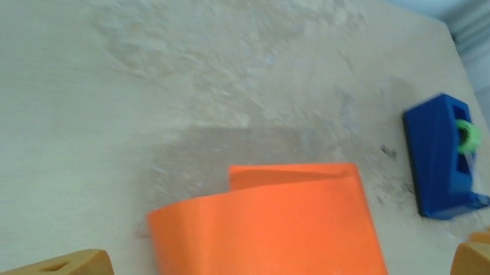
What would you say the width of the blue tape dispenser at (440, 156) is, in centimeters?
~8.1 centimeters
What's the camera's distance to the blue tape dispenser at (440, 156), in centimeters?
~42.2 centimeters
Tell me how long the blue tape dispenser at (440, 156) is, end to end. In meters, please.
~0.152 meters
